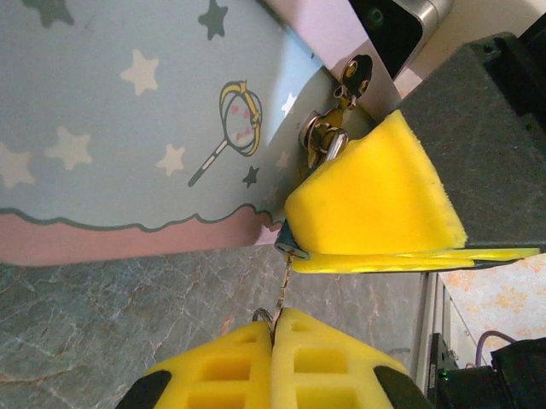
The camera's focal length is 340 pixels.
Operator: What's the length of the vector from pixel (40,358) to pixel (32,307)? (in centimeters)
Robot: It's about 1.9 centimeters.
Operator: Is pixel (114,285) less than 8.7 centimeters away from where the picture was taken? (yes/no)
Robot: no
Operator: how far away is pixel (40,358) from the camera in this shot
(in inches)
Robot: I'd estimate 4.8 inches.
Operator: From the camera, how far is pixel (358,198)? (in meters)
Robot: Its depth is about 0.080 meters.
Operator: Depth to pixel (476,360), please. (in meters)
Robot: About 0.647 meters from the camera.
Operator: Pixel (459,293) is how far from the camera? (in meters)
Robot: About 0.680 meters from the camera.
